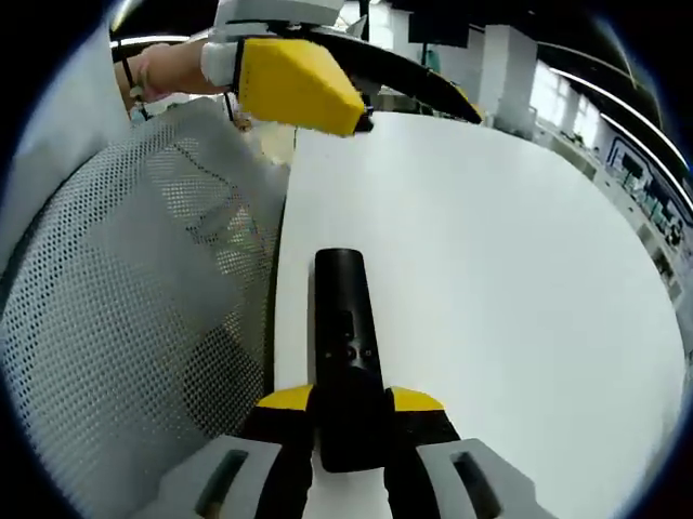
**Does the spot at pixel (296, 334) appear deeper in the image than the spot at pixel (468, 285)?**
Nope

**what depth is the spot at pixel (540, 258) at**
Approx. 7.7 inches

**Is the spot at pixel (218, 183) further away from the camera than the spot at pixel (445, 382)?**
Yep

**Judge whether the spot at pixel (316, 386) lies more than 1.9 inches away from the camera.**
Yep

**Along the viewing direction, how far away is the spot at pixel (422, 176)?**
Approx. 11.4 inches

